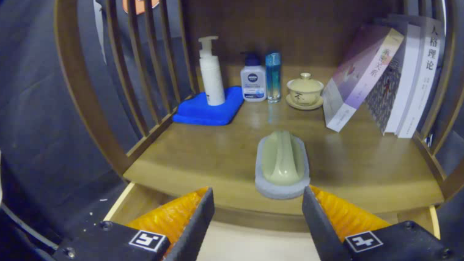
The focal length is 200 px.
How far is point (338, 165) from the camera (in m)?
0.277
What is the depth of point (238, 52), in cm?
47.0
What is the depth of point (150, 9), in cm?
29.8
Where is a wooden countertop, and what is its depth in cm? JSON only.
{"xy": [206, 158], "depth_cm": 30.9}
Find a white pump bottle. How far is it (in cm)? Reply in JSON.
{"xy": [211, 73], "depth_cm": 42.7}
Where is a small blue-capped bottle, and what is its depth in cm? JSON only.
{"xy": [253, 81], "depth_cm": 46.0}
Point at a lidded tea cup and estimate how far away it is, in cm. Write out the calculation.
Location: (305, 90)
Endpoints: (287, 89), (321, 92)
Span in the image = √((321 − 287)² + (92 − 89)²) = 34 px
Real span ≈ 7.5 cm
Distance from the camera = focal length × real span ÷ span in the image = 200 × 7.5 ÷ 34 = 44.1 cm
